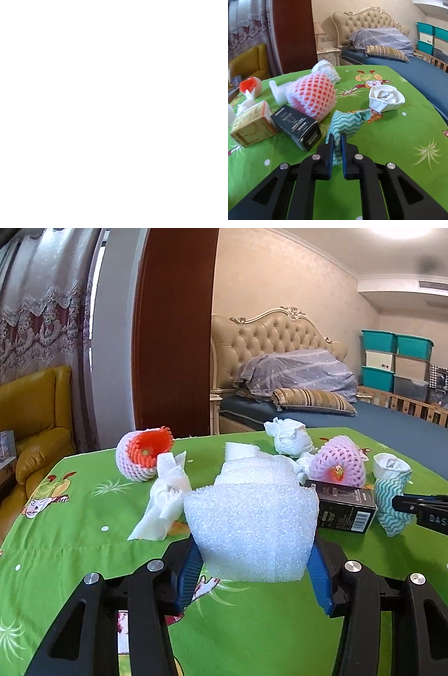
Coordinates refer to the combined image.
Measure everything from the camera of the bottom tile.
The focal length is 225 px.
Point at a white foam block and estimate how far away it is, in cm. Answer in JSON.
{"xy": [251, 522], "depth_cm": 9.2}
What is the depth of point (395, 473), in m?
0.331
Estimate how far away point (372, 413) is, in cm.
167.7
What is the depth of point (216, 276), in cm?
154.7
